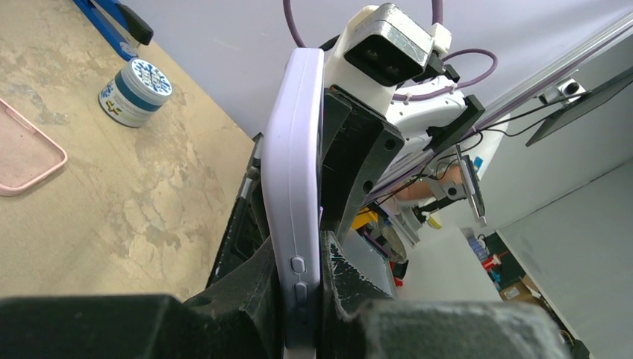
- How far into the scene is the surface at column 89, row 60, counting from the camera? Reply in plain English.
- That's 447 millimetres.
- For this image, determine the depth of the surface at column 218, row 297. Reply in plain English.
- It's roughly 73 millimetres from the lens.
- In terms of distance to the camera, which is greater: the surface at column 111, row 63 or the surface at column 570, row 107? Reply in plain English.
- The surface at column 570, row 107 lies farther out.
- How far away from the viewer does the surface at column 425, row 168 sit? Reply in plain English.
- Depth: 824 millimetres.
